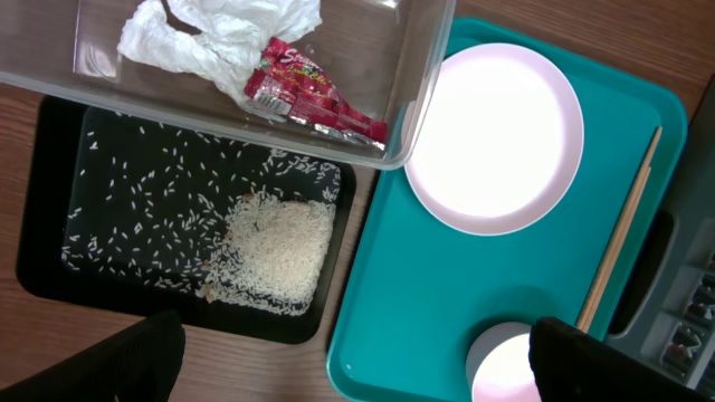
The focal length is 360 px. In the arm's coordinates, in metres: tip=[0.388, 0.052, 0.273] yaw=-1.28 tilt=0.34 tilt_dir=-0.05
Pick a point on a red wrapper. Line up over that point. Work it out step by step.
Red wrapper: at (292, 89)
Where the gripper would land: (325, 197)
Gap right in the picture ≈ -0.031 m
Gap up in the picture ≈ 0.100 m
Picture right, in the arm's axes = (cos(yaw), sin(yaw)) = (cos(-1.28), sin(-1.28)) = (0.287, -0.958)
Picture up, in the arm's axes = (-sin(yaw), cos(yaw)) = (0.958, 0.287)
Move = gap right * picture right + gap up * picture up = -0.031 * (0.287, -0.958) + 0.100 * (0.958, 0.287) = (0.087, 0.058) m
Goal = tip + move = (0.388, 0.052) + (0.087, 0.058) = (0.475, 0.110) m
Length of the move = sqrt(0.087^2 + 0.058^2) = 0.105 m
Already lined up (within 0.02 m)? 0.105 >= 0.02, so no
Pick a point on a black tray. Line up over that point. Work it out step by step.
Black tray: at (50, 280)
Where the gripper would land: (325, 197)
Gap right in the picture ≈ -0.263 m
Gap up in the picture ≈ -0.081 m
Picture right, in the arm's axes = (cos(yaw), sin(yaw)) = (cos(-1.28), sin(-1.28)) = (0.287, -0.958)
Picture up, in the arm's axes = (-sin(yaw), cos(yaw)) = (0.958, 0.287)
Move = gap right * picture right + gap up * picture up = -0.263 * (0.287, -0.958) + (-0.081) * (0.958, 0.287) = (-0.153, 0.229) m
Goal = tip + move = (0.388, 0.052) + (-0.153, 0.229) = (0.235, 0.281) m
Length of the move = sqrt((-0.153)^2 + 0.229^2) = 0.275 m
Already lined up (within 0.02 m)? 0.275 >= 0.02, so no
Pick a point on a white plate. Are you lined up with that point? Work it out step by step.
White plate: at (493, 165)
Where the gripper would land: (325, 197)
Gap right in the picture ≈ 0.173 m
Gap up in the picture ≈ 0.034 m
Picture right, in the arm's axes = (cos(yaw), sin(yaw)) = (cos(-1.28), sin(-1.28)) = (0.287, -0.958)
Picture up, in the arm's axes = (-sin(yaw), cos(yaw)) = (0.958, 0.287)
Move = gap right * picture right + gap up * picture up = 0.173 * (0.287, -0.958) + 0.034 * (0.958, 0.287) = (0.082, -0.156) m
Goal = tip + move = (0.388, 0.052) + (0.082, -0.156) = (0.470, -0.104) m
Length of the move = sqrt(0.082^2 + (-0.156)^2) = 0.176 m
Lined up (within 0.02 m)? 0.176 >= 0.02, so no
